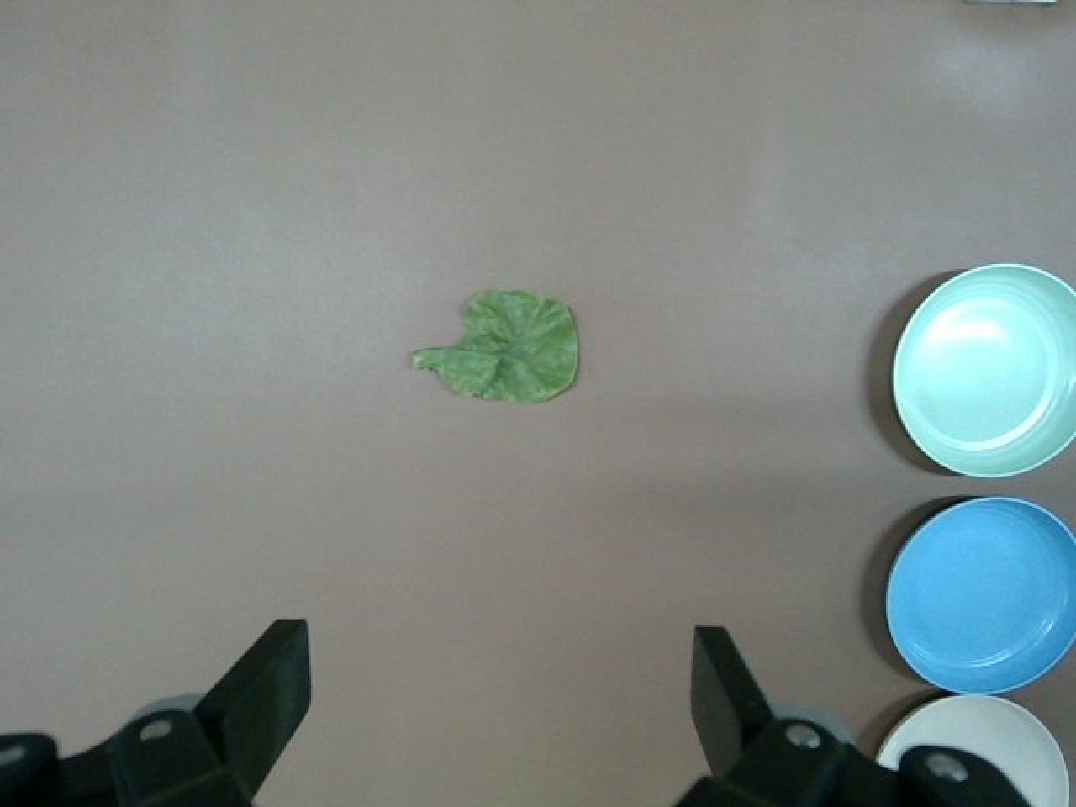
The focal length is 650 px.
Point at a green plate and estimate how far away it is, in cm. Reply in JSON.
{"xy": [984, 365], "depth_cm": 61.2}
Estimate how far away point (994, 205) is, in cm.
60.9
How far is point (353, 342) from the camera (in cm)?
59.7
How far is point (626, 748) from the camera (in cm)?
63.6
